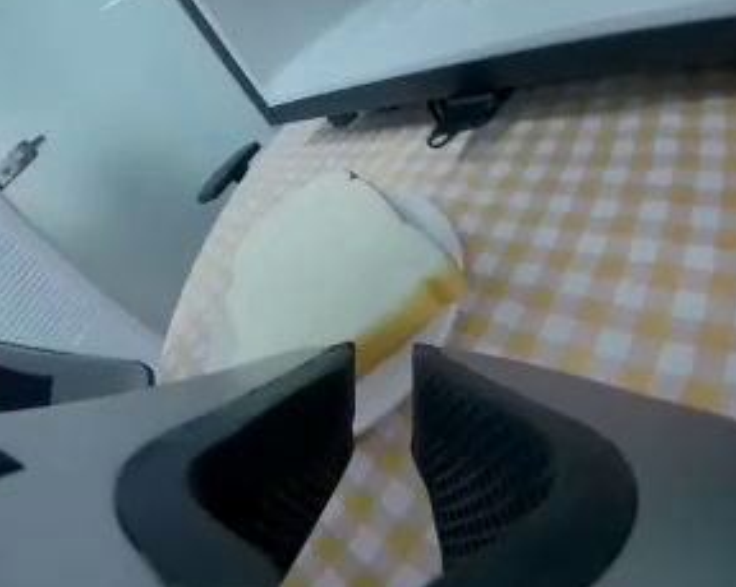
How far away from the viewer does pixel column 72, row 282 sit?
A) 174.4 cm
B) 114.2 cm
B) 114.2 cm
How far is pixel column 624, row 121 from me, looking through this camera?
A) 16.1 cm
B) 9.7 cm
A) 16.1 cm
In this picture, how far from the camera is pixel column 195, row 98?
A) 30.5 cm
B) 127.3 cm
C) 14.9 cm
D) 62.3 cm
B) 127.3 cm
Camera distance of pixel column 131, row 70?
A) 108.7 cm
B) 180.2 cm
A) 108.7 cm
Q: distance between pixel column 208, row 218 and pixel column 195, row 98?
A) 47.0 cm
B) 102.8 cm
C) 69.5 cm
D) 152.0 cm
A) 47.0 cm
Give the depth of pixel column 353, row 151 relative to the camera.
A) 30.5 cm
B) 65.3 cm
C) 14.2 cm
A) 30.5 cm
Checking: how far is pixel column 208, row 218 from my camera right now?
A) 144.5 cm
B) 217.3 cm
A) 144.5 cm
